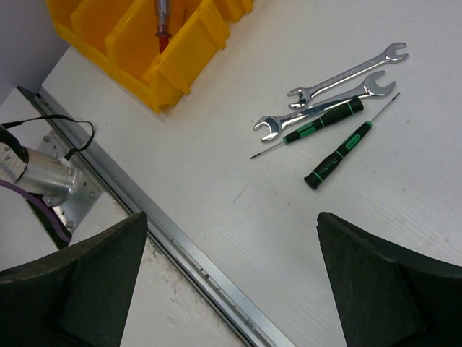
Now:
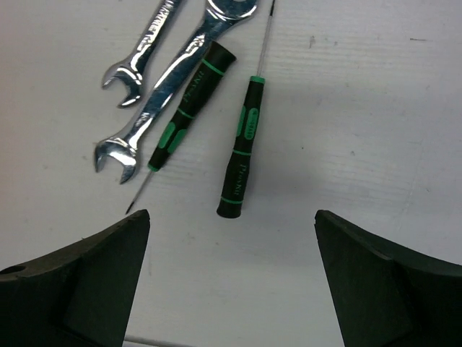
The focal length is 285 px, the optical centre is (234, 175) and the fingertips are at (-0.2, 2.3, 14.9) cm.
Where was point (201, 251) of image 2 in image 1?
[275, 203]
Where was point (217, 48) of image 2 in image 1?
[357, 100]
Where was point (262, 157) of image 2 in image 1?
[347, 166]
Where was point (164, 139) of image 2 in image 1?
[302, 128]
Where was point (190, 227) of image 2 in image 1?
[279, 185]
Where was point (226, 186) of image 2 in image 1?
[319, 166]
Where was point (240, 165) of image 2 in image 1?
[334, 158]
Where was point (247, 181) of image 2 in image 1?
[332, 171]
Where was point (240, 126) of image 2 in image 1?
[346, 139]
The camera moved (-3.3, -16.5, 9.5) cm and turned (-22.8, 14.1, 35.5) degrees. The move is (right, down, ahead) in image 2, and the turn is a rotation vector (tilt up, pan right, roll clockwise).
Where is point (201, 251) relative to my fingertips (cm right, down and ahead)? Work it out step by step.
In image 1: (275, 203)
Lens distortion: small
With the camera's turn undone = (275, 203) rotated by (22.8, -14.1, -35.5) degrees = (182, 85)
Parallax in y = 85 - 251 = -166 px
Pixels from centre = 85 - 175 = -90 px
Depth = (focal length * move down - pixels from centre * move ahead) / parallax = (285 * (-16.5) - (-90) * 9.5) / (-166) = (-4702.5 - (-855)) / (-166) = -3847.5 / (-166) = 23.2 cm
Right of the camera = (x - centre x) * depth / focal length = (201 - 234) * 23.2 / 285 = -2.7 cm
Down from the camera = (y - centre y) * depth / focal length = (251 - 175) * 23.2 / 285 = 6.2 cm
Offset = (right, down, depth) - fingertips = (-2.7, 6.2, 23.2) - (-0.2, 2.3, 14.9) = (-2.5, 3.9, 8.3) cm
Between the fingers? no
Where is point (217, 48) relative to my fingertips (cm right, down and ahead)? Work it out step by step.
In image 1: (357, 100)
Lens distortion: small
With the camera's turn undone = (357, 100) rotated by (22.8, -14.1, -35.5) degrees = (188, -81)
Parallax in y = -81 - 48 = -129 px
Pixels from centre = -81 - 175 = -256 px
Depth = (focal length * move down - pixels from centre * move ahead) / parallax = (285 * (-16.5) - (-256) * 9.5) / (-129) = (-4702.5 - (-2432)) / (-129) = -2270.5 / (-129) = 17.6 cm
Right of the camera = (x - centre x) * depth / focal length = (217 - 234) * 17.6 / 285 = -1.0 cm
Down from the camera = (y - centre y) * depth / focal length = (48 - 175) * 17.6 / 285 = -7.8 cm
Offset = (right, down, depth) - fingertips = (-1.0, -7.8, 17.6) - (-0.2, 2.3, 14.9) = (-0.8, -10.1, 2.7) cm
Between the fingers? no
